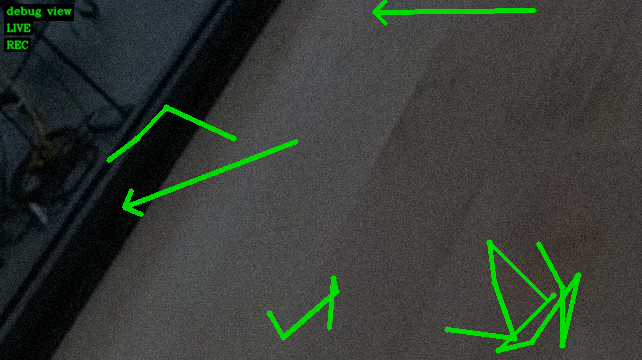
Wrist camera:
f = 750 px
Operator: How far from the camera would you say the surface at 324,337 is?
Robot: 231 mm
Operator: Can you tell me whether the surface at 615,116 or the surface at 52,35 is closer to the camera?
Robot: the surface at 615,116
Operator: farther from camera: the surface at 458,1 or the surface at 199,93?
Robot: the surface at 199,93
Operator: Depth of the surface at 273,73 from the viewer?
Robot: 342 mm
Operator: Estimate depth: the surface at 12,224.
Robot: 2358 mm
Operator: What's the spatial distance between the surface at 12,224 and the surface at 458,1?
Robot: 2266 mm
